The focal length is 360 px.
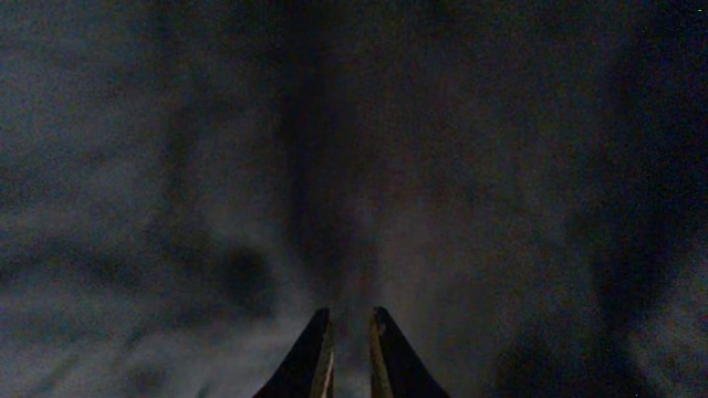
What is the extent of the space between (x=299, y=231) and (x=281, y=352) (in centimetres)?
4.9

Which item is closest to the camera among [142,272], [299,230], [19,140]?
[19,140]

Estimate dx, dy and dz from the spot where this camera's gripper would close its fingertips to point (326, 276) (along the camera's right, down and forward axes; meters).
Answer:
(-0.010, -0.003, 0.048)

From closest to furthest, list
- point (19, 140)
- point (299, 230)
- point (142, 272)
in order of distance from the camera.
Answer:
point (19, 140) → point (142, 272) → point (299, 230)

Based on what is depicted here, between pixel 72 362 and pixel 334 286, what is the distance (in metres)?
0.09

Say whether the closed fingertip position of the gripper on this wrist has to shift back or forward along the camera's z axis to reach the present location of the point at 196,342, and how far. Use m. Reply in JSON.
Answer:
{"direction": "forward", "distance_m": 0.026}

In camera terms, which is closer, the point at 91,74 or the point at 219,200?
the point at 91,74

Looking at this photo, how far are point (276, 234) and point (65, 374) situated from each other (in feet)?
0.23

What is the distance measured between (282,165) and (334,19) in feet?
0.18

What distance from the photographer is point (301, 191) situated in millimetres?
130

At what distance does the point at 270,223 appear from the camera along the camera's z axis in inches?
4.99

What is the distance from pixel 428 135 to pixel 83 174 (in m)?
0.12

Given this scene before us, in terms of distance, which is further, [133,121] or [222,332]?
[222,332]

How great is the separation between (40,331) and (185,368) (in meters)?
0.04

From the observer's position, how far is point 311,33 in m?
0.12

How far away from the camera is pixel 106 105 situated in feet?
0.31

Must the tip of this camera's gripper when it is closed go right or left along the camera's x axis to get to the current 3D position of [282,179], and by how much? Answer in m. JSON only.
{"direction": "left", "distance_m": 0.024}

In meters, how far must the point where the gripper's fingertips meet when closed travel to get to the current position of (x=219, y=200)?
0.06

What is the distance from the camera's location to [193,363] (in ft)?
0.40

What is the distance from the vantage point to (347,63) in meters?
0.13

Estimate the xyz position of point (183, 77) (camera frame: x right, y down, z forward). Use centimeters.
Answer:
(-5.0, -3.5, 10.3)

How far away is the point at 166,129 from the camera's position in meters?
0.10

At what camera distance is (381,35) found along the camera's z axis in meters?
0.14

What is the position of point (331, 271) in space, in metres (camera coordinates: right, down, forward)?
(-0.009, 0.029, 0.144)

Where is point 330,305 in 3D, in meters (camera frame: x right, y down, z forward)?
(-0.010, 0.043, 0.146)

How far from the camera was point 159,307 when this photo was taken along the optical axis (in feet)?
0.37
